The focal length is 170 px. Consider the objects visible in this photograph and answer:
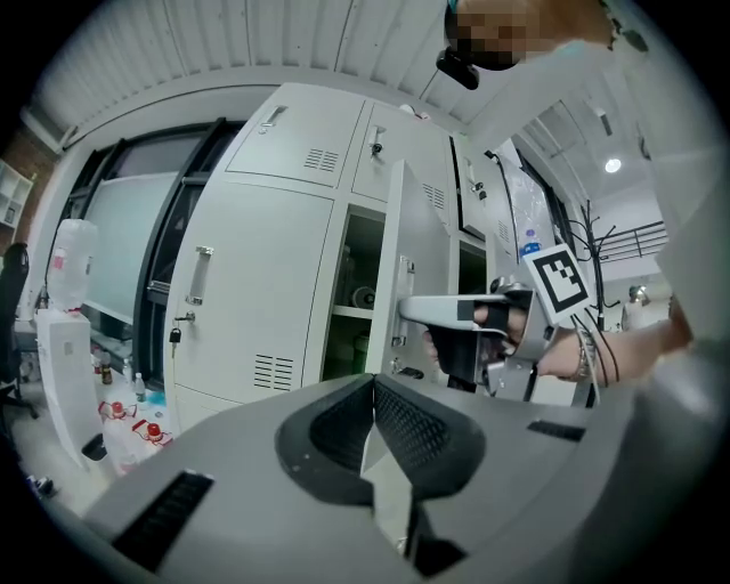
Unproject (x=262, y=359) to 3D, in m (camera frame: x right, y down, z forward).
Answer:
(-0.177, 0.119, 0.259)

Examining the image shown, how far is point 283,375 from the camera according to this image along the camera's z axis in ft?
0.869

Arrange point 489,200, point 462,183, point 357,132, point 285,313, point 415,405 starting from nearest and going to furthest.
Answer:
point 415,405, point 285,313, point 357,132, point 462,183, point 489,200

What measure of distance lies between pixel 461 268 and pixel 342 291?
0.375 meters

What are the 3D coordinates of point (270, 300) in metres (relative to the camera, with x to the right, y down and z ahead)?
(-0.163, 0.017, 0.273)

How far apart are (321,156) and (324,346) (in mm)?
406

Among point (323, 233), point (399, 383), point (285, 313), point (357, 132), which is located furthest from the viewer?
point (357, 132)

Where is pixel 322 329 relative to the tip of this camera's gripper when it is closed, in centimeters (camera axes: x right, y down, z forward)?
(-8.5, 1.4, 18.3)

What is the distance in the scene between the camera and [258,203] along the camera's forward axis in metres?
0.281

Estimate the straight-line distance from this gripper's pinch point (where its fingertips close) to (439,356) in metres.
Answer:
0.111

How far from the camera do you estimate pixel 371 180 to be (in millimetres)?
352

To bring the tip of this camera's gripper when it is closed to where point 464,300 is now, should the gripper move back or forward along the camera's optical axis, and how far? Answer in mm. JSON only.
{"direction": "forward", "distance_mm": 28}

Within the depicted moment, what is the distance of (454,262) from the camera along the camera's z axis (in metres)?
0.389

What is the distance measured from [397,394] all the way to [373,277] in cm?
51.8

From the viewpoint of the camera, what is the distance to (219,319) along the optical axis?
0.244 meters

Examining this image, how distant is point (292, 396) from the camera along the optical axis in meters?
0.071

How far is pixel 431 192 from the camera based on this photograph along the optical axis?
0.397 m

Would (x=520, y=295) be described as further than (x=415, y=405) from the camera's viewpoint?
Yes

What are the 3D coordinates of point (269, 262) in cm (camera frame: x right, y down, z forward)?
(-17.0, -5.0, 27.9)

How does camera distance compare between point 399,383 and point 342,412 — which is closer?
point 342,412

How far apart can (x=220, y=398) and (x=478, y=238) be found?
701mm

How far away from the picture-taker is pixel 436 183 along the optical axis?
0.406 m

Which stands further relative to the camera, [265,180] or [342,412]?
[265,180]

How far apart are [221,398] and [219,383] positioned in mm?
30

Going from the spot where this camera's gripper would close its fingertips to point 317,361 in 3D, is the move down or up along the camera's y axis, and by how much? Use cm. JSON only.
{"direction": "down", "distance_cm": 7.0}

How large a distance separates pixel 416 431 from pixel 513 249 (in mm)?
671

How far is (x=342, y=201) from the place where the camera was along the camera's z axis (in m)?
0.328
